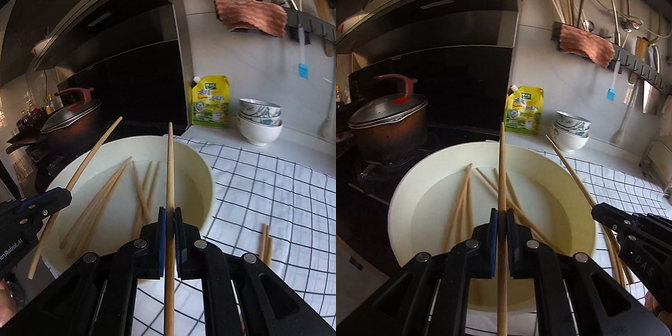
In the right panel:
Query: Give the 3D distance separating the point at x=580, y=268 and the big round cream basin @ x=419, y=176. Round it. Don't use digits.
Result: ten inches
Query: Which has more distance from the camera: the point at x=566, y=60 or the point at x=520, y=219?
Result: the point at x=566, y=60
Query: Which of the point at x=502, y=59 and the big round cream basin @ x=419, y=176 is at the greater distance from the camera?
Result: the point at x=502, y=59
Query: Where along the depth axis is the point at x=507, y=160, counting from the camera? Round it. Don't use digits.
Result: thirteen inches
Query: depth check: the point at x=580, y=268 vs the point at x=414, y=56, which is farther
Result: the point at x=414, y=56
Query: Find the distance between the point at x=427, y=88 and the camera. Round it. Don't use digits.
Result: eighteen inches
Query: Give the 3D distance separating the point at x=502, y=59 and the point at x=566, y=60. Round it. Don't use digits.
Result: nine inches
